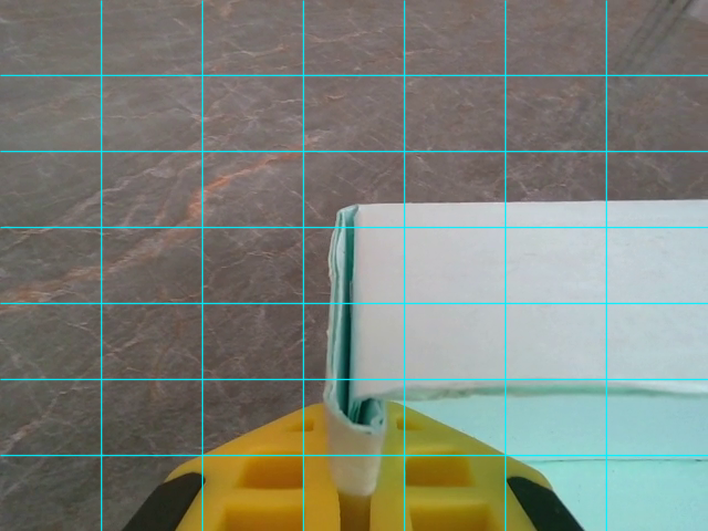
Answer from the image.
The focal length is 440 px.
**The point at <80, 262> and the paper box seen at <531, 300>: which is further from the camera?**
The point at <80, 262>, by depth.

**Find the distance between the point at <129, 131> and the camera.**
Maybe 22.0 centimetres.

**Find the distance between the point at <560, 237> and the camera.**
I'd estimate 7.1 centimetres.

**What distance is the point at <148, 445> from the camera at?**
13.5 centimetres.

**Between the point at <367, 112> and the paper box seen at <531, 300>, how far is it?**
It comes to 23.3 centimetres.

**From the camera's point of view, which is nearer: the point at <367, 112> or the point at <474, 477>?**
The point at <474, 477>, it seems.

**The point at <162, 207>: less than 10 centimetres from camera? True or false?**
false

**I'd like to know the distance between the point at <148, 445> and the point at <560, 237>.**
I'd say 13.1 centimetres.

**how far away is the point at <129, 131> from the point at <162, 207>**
Best guess: 5.7 centimetres.

